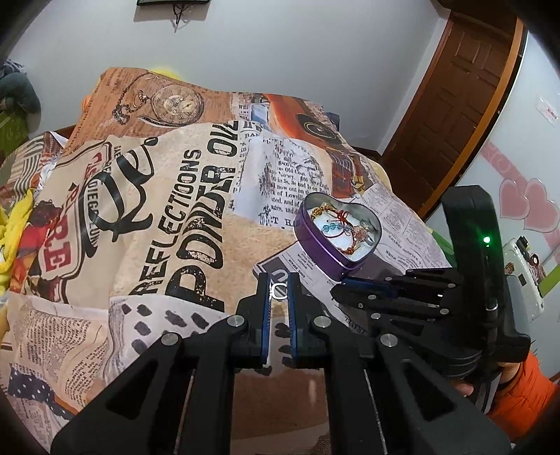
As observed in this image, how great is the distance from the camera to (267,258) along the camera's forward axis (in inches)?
7.96

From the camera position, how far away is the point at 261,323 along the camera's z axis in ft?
0.255

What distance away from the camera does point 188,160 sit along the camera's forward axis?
9.56 inches

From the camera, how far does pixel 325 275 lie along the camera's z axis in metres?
0.212

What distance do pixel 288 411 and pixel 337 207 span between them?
0.724ft

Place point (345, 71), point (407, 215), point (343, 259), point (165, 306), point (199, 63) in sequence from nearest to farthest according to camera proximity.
point (165, 306) → point (343, 259) → point (407, 215) → point (199, 63) → point (345, 71)

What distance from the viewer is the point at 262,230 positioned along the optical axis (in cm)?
22.5

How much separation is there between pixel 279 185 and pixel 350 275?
0.463ft

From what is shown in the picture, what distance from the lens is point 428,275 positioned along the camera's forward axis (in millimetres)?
158

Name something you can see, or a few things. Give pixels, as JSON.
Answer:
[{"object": "small silver ring", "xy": [278, 291]}, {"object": "brown door", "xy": [452, 105]}]

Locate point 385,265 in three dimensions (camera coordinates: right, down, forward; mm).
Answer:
(127, 48, 234)

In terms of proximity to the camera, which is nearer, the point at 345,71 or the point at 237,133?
the point at 237,133

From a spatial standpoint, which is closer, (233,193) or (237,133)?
(233,193)

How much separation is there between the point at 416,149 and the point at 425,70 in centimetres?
82.8

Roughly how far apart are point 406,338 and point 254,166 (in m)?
0.234

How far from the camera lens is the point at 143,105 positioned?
0.334 metres

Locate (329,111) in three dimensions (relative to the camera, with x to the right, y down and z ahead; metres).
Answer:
(0.387, -0.906, 1.508)

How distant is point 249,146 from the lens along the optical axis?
10.83 inches
